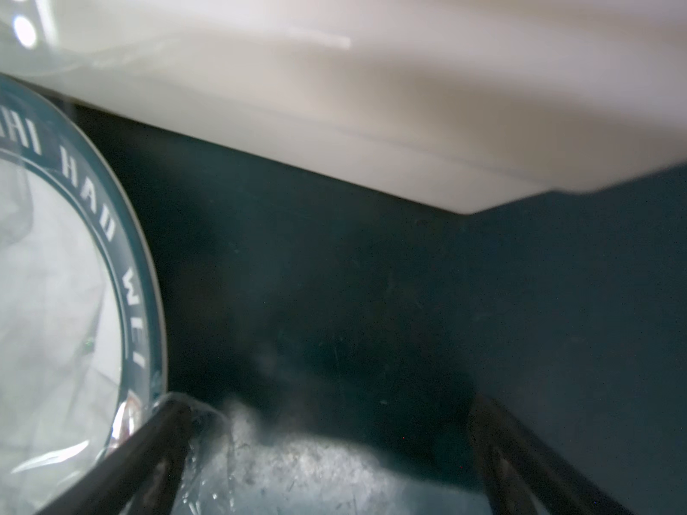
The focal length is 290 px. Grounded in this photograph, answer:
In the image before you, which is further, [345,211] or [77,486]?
[345,211]

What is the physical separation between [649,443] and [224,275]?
15.3 centimetres

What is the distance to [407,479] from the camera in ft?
0.347

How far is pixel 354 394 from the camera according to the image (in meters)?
0.107

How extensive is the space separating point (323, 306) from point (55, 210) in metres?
0.111

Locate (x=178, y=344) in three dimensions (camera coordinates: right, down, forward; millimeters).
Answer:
(-67, 33, 111)

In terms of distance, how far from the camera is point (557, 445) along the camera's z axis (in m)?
0.103

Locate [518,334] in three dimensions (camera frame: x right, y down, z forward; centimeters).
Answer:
(5.9, 2.5, 10.5)

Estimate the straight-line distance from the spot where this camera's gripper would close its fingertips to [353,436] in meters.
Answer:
0.018

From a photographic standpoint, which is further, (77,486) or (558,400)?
(558,400)

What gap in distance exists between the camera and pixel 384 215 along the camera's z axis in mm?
107

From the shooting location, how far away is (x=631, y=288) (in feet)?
0.338

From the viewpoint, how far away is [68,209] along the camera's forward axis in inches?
4.02

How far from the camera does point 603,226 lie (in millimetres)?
104

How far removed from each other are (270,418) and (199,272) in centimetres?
6.0

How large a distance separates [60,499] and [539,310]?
13.7 centimetres

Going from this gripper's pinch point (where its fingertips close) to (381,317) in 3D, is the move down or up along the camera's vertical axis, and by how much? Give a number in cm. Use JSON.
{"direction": "up", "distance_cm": 3.0}

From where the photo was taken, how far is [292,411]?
0.109 meters

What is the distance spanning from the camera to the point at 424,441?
105 mm

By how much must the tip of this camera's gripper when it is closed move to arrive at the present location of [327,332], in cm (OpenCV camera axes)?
(-0.3, -2.4, 1.3)

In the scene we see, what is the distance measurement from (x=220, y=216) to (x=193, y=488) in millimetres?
102

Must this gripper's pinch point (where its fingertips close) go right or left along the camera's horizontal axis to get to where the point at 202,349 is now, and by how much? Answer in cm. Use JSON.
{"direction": "left", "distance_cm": 5.3}

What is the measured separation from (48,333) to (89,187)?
60mm

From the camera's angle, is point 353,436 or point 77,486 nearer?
point 77,486

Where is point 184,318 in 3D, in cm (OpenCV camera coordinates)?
(-6.4, 2.3, 11.1)
